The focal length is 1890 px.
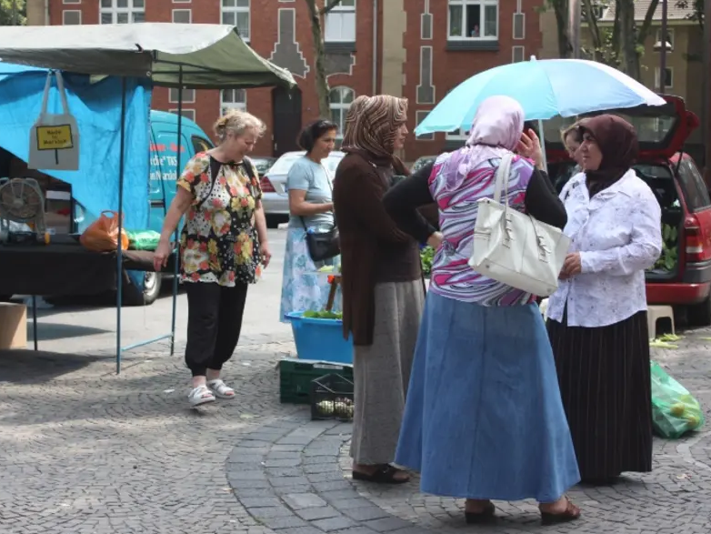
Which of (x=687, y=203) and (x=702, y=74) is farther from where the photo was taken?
(x=702, y=74)

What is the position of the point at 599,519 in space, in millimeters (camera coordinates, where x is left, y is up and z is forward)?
(-1052, -1089, 8138)

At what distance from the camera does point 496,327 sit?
300 inches

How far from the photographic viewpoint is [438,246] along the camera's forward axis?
26.4 feet

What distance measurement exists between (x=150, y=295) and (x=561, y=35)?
83.5 feet

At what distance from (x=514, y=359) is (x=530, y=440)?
337 mm

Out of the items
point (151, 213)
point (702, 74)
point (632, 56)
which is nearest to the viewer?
point (151, 213)

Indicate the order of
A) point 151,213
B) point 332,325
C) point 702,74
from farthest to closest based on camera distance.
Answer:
point 702,74 → point 151,213 → point 332,325

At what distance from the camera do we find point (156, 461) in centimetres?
985

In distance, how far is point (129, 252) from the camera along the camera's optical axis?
44.7 feet

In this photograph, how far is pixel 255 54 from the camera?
47.2 feet

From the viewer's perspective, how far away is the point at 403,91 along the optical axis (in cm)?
6155

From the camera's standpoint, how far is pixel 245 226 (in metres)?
11.8

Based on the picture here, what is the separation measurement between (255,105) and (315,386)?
50.5 metres

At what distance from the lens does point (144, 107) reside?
51.0ft

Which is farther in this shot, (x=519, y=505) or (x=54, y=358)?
(x=54, y=358)

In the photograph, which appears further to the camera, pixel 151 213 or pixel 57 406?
pixel 151 213

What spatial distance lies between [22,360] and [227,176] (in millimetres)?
3504

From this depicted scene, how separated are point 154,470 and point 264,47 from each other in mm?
53574

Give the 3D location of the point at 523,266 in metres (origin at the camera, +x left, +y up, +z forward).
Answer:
(-0.65, 0.00, 7.27)

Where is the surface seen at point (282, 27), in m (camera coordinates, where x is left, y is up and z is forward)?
(2.41, 7.88, 62.22)

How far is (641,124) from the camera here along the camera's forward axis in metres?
16.2

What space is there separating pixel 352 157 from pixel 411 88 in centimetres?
5318
